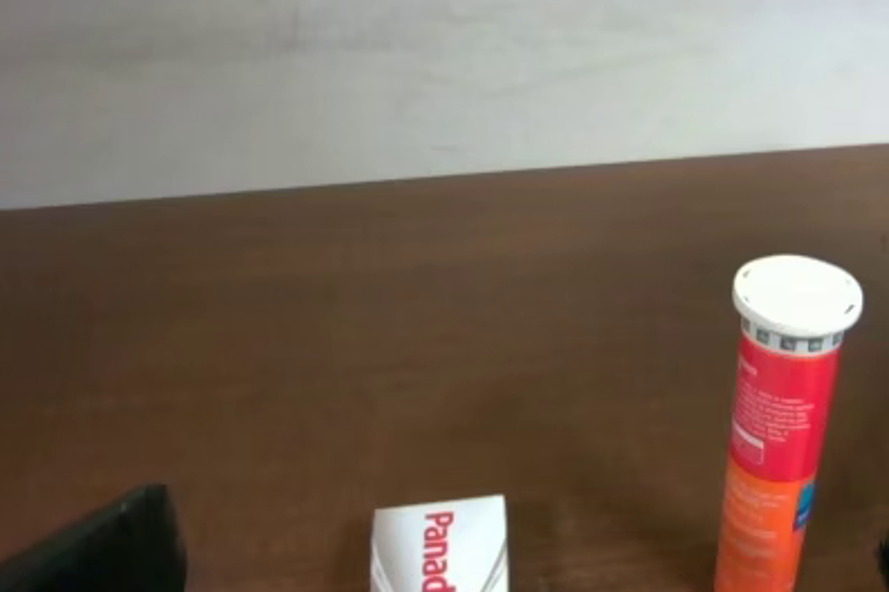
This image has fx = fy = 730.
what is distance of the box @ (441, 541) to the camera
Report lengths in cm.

26.2

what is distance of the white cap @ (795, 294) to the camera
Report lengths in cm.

20.0

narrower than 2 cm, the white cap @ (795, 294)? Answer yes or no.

No

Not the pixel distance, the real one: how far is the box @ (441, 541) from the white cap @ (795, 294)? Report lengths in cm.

15.3

